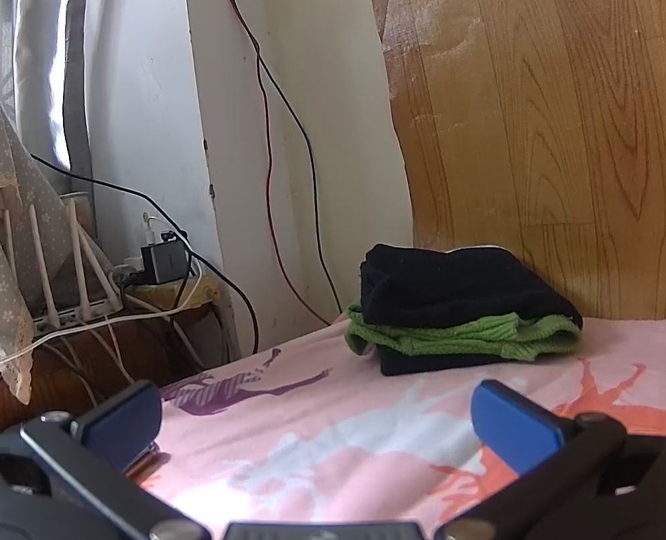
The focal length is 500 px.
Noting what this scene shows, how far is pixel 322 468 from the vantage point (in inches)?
10.49

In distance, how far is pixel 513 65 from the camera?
1.567 feet

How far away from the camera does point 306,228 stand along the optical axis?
0.734 m

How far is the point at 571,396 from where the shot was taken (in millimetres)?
297

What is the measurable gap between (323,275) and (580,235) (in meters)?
0.378

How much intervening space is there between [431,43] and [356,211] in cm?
25.1

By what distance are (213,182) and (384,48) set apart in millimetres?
284

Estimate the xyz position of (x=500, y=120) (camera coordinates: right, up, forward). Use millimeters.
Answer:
(187, 165, 511)

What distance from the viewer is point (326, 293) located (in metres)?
0.730

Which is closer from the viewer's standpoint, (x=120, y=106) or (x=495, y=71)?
(x=495, y=71)

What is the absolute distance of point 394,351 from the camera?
0.402 m

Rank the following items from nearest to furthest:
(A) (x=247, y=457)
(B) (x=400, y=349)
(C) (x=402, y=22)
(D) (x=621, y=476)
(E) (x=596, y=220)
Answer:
(D) (x=621, y=476) → (A) (x=247, y=457) → (B) (x=400, y=349) → (E) (x=596, y=220) → (C) (x=402, y=22)

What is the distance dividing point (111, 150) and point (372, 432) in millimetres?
706

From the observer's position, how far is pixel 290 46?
0.680 metres

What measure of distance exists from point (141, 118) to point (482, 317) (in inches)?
22.89

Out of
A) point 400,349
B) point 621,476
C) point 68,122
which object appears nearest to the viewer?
point 621,476

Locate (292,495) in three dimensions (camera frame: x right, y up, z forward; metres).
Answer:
(-0.021, -0.120, 0.242)

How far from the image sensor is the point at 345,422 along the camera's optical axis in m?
0.321

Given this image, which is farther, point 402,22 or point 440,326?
point 402,22

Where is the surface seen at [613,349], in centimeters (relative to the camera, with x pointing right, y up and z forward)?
(23.4, -6.6, 36.0)

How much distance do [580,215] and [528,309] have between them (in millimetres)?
161

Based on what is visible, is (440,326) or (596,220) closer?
(440,326)

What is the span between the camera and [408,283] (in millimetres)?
444
